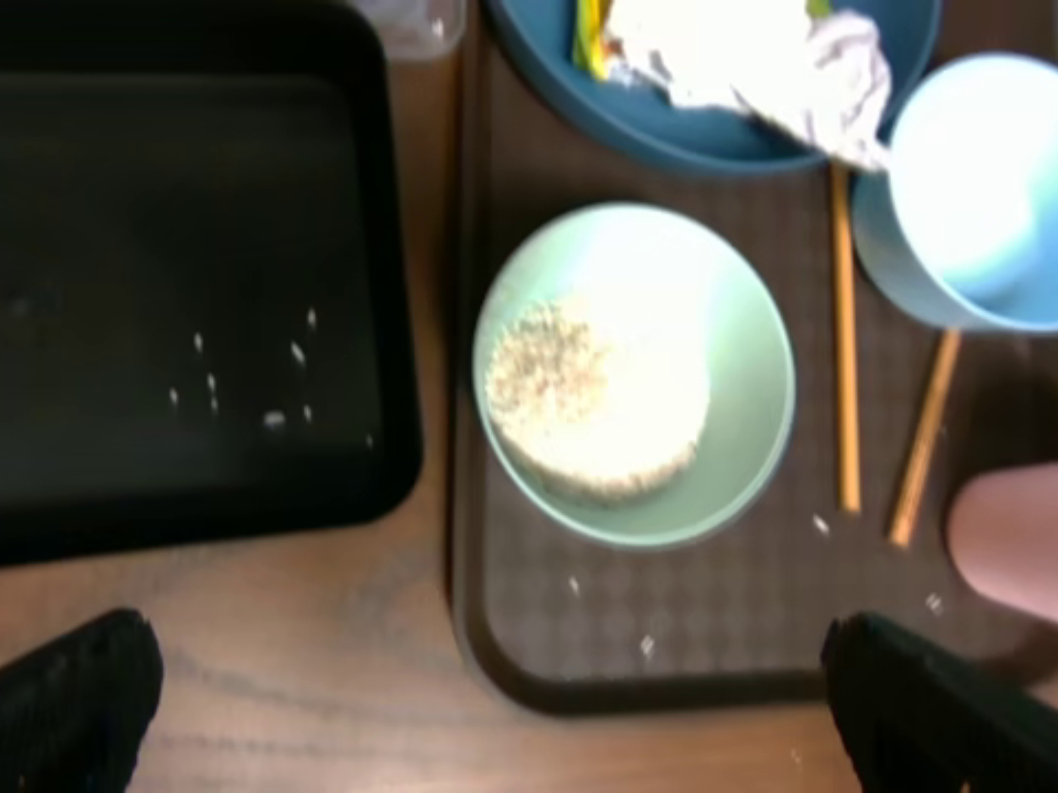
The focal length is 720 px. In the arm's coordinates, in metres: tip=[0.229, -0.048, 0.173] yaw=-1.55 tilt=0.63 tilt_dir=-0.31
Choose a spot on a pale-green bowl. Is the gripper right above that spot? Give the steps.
Pale-green bowl: at (629, 254)
Going straight down, the gripper lands at: (374, 551)
Error right in the picture: about 0.092 m
Error up in the picture: about 0.116 m
Picture right, in the arm's axes = (cos(yaw), sin(yaw)) = (cos(-1.55), sin(-1.55)) = (0.021, -1.000)
Picture up, in the arm's axes = (-sin(yaw), cos(yaw)) = (1.000, 0.021)
Move = error right * picture right + error up * picture up = 0.092 * (0.021, -1.000) + 0.116 * (1.000, 0.021) = (0.118, -0.090) m
New position = tip + move = (0.229, -0.048) + (0.118, -0.090) = (0.347, -0.138) m
Distance to move = sqrt(0.118^2 + (-0.090)^2) = 0.148 m
Lined up (within 0.02 m)? 0.148 >= 0.02, so no
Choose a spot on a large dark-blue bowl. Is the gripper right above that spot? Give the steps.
Large dark-blue bowl: at (664, 146)
Going straight down, the gripper lands at: (374, 551)
Error right in the picture: about 0.097 m
Error up in the picture: about 0.150 m
Picture right, in the arm's axes = (cos(yaw), sin(yaw)) = (cos(-1.55), sin(-1.55)) = (0.021, -1.000)
Picture up, in the arm's axes = (-sin(yaw), cos(yaw)) = (1.000, 0.021)
Move = error right * picture right + error up * picture up = 0.097 * (0.021, -1.000) + 0.150 * (1.000, 0.021) = (0.152, -0.094) m
New position = tip + move = (0.229, -0.048) + (0.152, -0.094) = (0.381, -0.142) m
Distance to move = sqrt(0.152^2 + (-0.094)^2) = 0.179 m
Lined up (within 0.02 m)? 0.179 >= 0.02, so no
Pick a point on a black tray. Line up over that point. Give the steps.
Black tray: at (91, 177)
Going straight down, the gripper lands at: (374, 551)
Error right in the picture: about -0.108 m
Error up in the picture: about 0.136 m
Picture right, in the arm's axes = (cos(yaw), sin(yaw)) = (cos(-1.55), sin(-1.55)) = (0.021, -1.000)
Picture up, in the arm's axes = (-sin(yaw), cos(yaw)) = (1.000, 0.021)
Move = error right * picture right + error up * picture up = -0.108 * (0.021, -1.000) + 0.136 * (1.000, 0.021) = (0.134, 0.111) m
New position = tip + move = (0.229, -0.048) + (0.134, 0.111) = (0.363, 0.063) m
Distance to move = sqrt(0.134^2 + 0.111^2) = 0.174 m
Lined up to begin with (within 0.02 m)? 0.174 >= 0.02, so no
